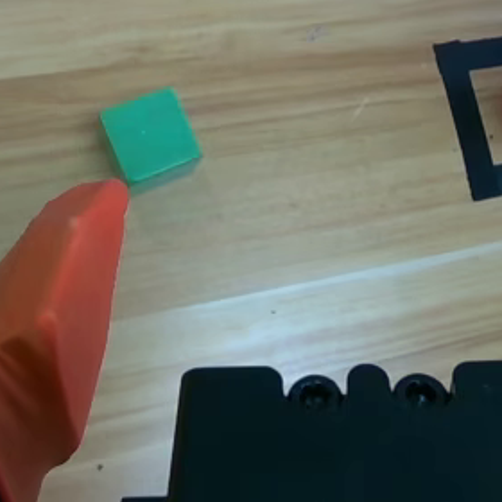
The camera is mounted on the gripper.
Q1. If I poke the green cube at pixel (147, 137) on its right side, will it slide toward the centre of the photo?
A1. No

Q2. After a top-bottom mirror of this image, would the green cube at pixel (147, 137) sit in the right or left half?
A2. Left

Q3. Which side of the tape square would you tap to send it toward the middle of the picture, right or left?
A3. Right

Q4. In a vertically flipped version of this photo, is the tape square on the left or right?
A4. Right

